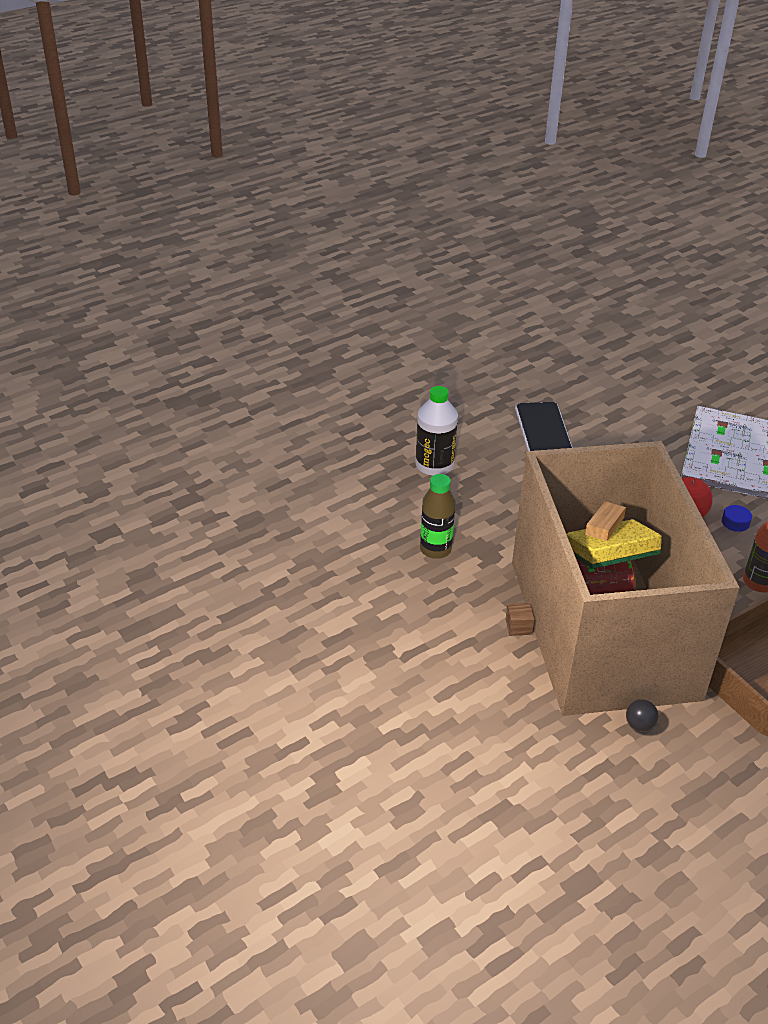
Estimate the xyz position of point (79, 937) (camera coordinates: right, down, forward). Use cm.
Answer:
(-34.5, 48.2, 130.3)

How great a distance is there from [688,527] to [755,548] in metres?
0.209

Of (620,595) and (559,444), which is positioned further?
(559,444)

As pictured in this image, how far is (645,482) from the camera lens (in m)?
1.692

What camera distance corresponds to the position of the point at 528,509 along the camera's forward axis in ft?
5.406

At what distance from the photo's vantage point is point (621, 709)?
1.565 m

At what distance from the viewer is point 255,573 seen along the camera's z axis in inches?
68.94

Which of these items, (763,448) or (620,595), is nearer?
(620,595)

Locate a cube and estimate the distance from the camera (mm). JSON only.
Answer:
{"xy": [519, 619], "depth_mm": 1644}

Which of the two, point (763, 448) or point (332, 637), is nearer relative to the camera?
point (332, 637)

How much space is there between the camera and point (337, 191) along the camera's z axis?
8.947 feet

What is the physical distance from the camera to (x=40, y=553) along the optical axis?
1775 millimetres

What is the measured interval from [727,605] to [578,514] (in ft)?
1.047

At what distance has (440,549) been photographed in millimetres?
1771

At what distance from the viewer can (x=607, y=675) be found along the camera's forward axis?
1.512m

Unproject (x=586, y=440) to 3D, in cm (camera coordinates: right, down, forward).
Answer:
(35.5, -12.5, 201.7)

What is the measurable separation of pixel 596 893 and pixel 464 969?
7.35 inches

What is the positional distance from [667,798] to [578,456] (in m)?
0.485
